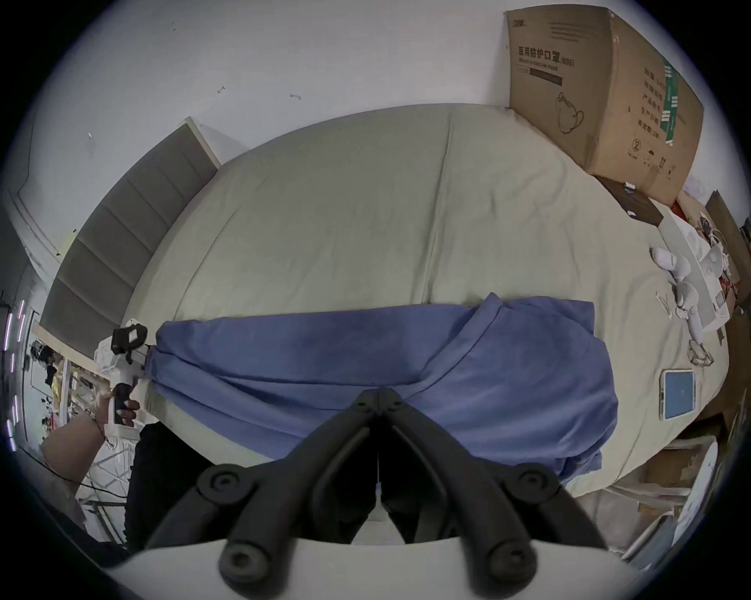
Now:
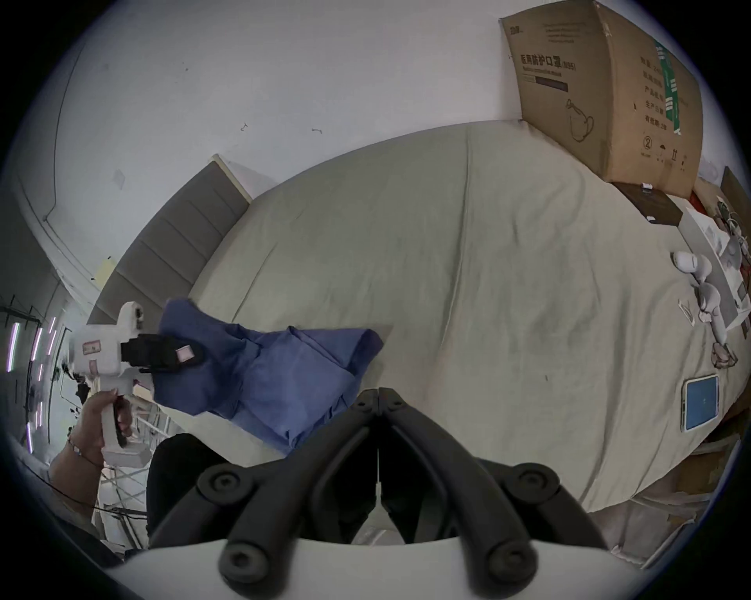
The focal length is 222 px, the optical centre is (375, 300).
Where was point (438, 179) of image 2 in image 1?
[415, 149]
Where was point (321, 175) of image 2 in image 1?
[294, 142]
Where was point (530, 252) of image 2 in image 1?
[507, 225]
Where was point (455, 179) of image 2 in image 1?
[434, 151]
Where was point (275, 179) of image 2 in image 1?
[247, 146]
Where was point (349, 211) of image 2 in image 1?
[318, 175]
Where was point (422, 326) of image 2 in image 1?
[389, 290]
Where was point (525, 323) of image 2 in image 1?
[501, 294]
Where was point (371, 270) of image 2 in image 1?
[337, 231]
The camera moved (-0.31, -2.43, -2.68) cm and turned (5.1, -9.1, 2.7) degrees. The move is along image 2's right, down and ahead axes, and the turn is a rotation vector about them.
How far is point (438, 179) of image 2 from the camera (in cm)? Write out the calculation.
Match in image 1: (415, 149)
Lens distortion: too large to triangulate
Estimated depth ≈ 47.9 cm
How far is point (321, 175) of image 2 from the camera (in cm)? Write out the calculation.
Match in image 1: (294, 142)
Lens distortion: too large to triangulate
Estimated depth ≈ 81.6 cm
